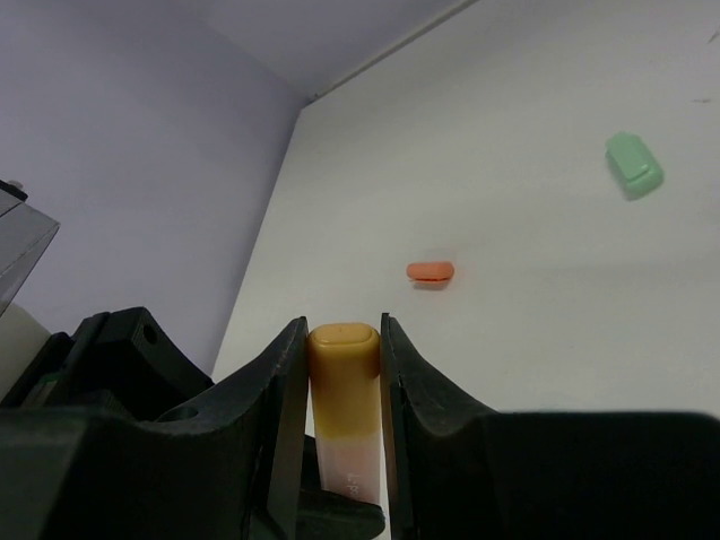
**Question:** Where along the depth axis is the green cap at pixel (633, 164), counting from the camera, in inches? Leave out the unit.
**Answer:** 11

**Question:** what depth is point (178, 18) at
(Unit: inches) Leave out the unit.
**Answer:** 29

**Question:** What is the true 3D distance from the green cap at pixel (633, 164) to the small orange cap at pixel (431, 271), in inches? Leave out the unit.
**Answer:** 7

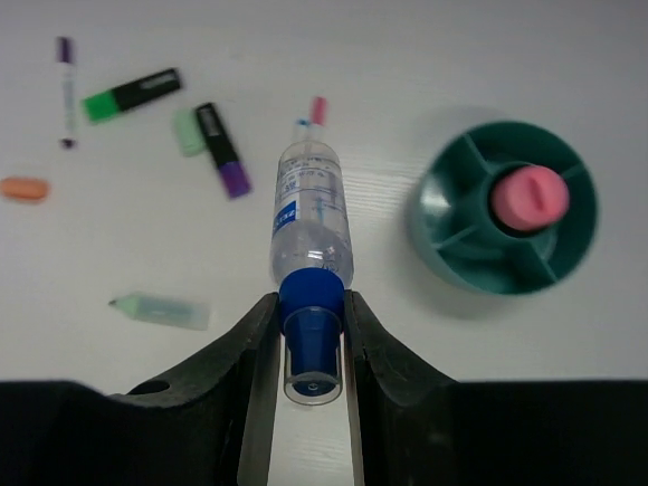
**Question:** Where along the depth axis is the pink-capped tube at pixel (531, 196), counting from the camera, in inches? Leave out the unit.
**Answer:** 12

**Question:** what depth is point (405, 256) at
(Unit: inches) Leave out the unit.
**Answer:** 18

**Question:** What is the true 3D distance from point (327, 32) to the pink-capped tube at pixel (531, 196), in inches? Leave out the unit.
**Answer:** 12

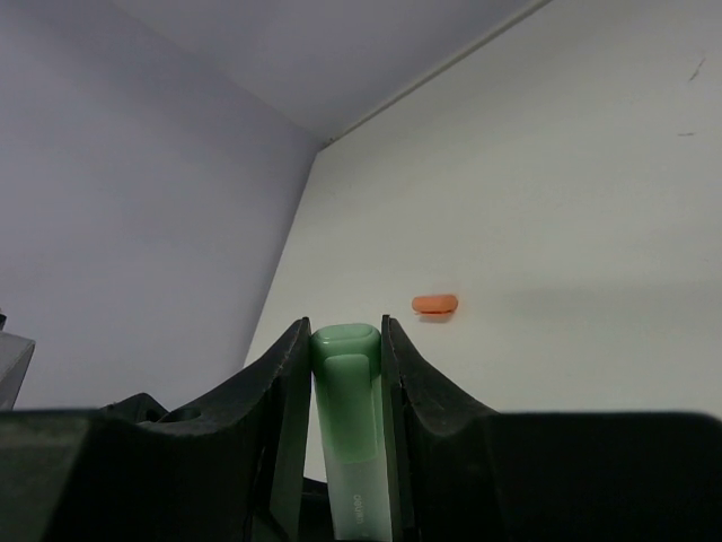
**Question:** Where along the depth axis is the tiny orange cap at pixel (434, 304), counting from the camera, in inches? Leave out the unit.
**Answer:** 16

**Question:** what depth is point (602, 270) at
(Unit: inches) Leave out the unit.
**Answer:** 12

**Question:** What is the true 3D distance from point (78, 26) to the tiny orange cap at pixel (434, 304), in inches? Leave out the unit.
**Answer:** 28

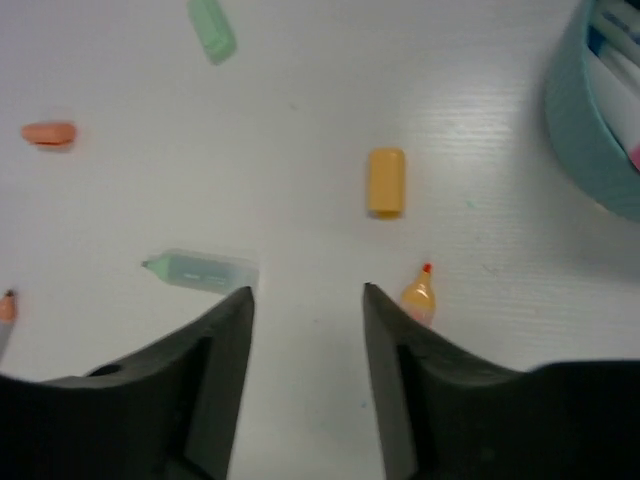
**Question:** Where along the depth axis is the salmon marker at pixel (418, 297), counting from the camera, in inches? Leave out the unit.
**Answer:** 10

**Question:** what depth is point (553, 119) at
(Unit: inches) Leave out the unit.
**Answer:** 8

**Question:** What is the true 3D distance from the salmon marker at pixel (418, 297) to the yellow-orange cap at pixel (387, 182), in inches? Leave out the unit.
**Answer:** 3

